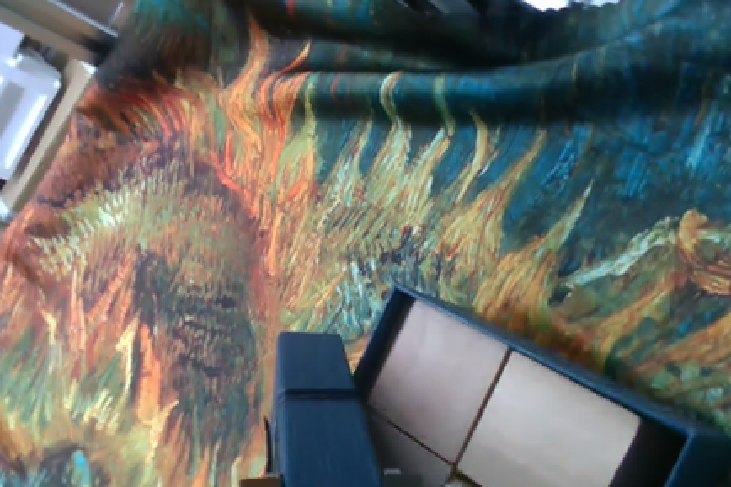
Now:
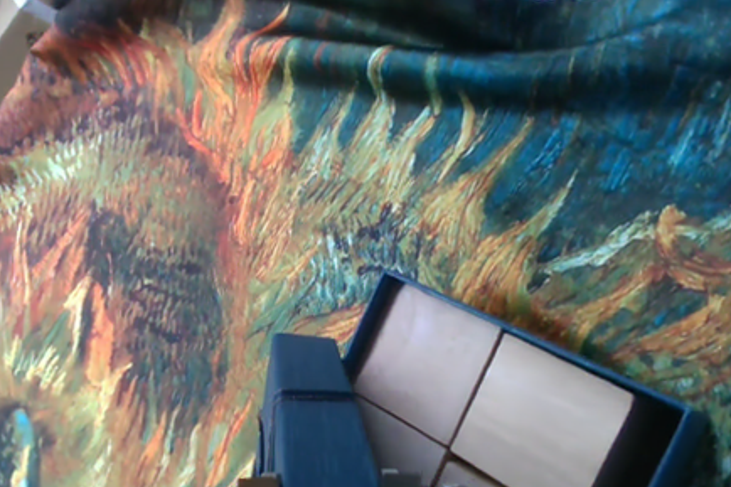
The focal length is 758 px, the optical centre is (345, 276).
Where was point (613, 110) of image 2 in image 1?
[626, 115]
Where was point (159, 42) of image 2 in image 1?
[193, 90]
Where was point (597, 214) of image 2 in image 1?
[615, 223]
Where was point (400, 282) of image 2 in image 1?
[411, 298]
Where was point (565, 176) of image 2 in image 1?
[581, 186]
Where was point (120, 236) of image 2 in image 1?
[163, 276]
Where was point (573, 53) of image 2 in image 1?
[576, 59]
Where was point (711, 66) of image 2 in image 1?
[717, 59]
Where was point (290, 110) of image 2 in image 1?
[313, 142]
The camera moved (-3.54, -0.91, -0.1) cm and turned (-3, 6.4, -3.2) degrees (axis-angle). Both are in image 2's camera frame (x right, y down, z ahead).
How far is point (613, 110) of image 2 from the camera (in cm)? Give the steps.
Match in image 1: (626, 115)
Lens distortion: small
Without the rotation = (626, 115) rotated by (3, -6.4, 3.2) degrees = (545, 93)
Shift in x = 545 - 613 = -68 px
Pixels from centre = 545 - 345 = 200 px
Depth = (focal length * move right - pixels from centre * move ahead) / shift = (758 * (-3.54) - 200 * (-0.1)) / (-68) = (-2683.32 - (-20)) / (-68) = -2663.32 / (-68) = 39.2 cm
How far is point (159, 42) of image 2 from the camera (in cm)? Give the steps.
Match in image 1: (193, 90)
Lens distortion: small
Without the rotation = (193, 90) rotated by (3, -6.4, 3.2) degrees = (112, 30)
Shift in x = 112 - 159 = -47 px
Pixels from centre = 112 - 345 = -233 px
Depth = (focal length * move right - pixels from centre * move ahead) / shift = (758 * (-3.54) - (-233) * (-0.1)) / (-47) = (-2683.32 - 23.3) / (-47) = -2706.62 / (-47) = 57.6 cm
